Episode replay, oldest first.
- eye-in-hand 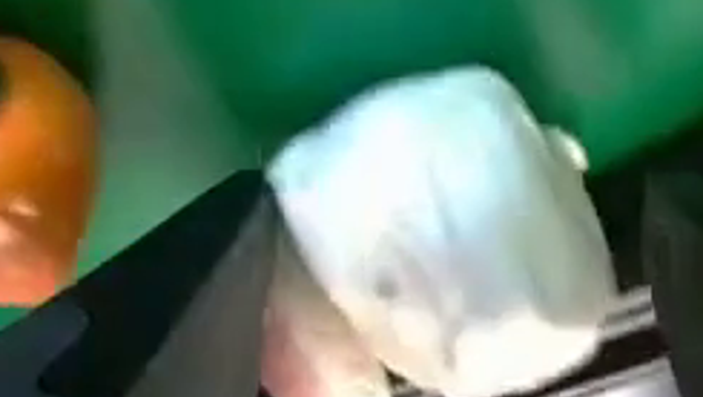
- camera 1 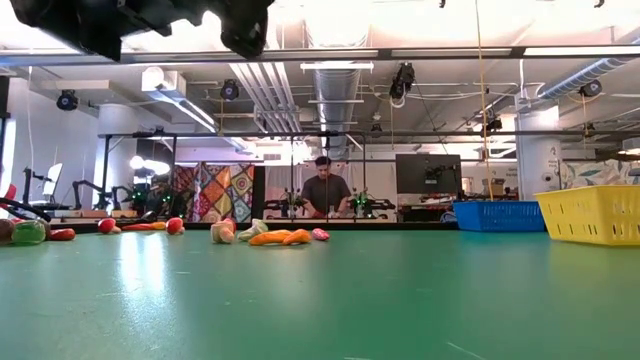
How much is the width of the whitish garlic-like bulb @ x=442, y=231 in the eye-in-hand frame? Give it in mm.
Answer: roughly 30mm
